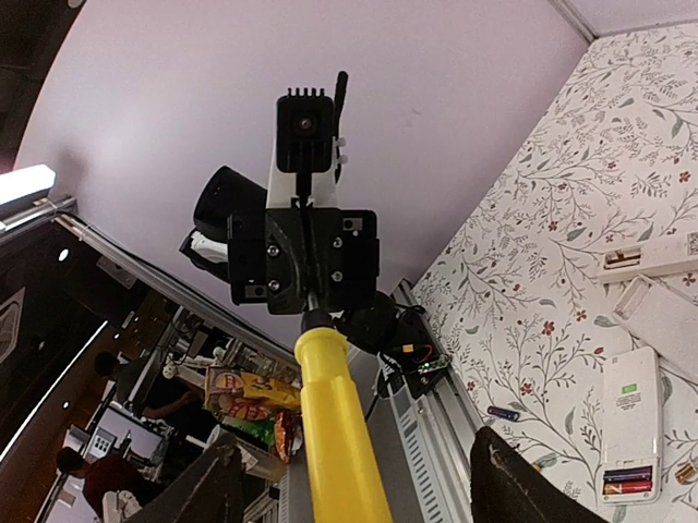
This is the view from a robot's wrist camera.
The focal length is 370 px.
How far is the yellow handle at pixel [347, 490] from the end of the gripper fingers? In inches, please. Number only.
0.6
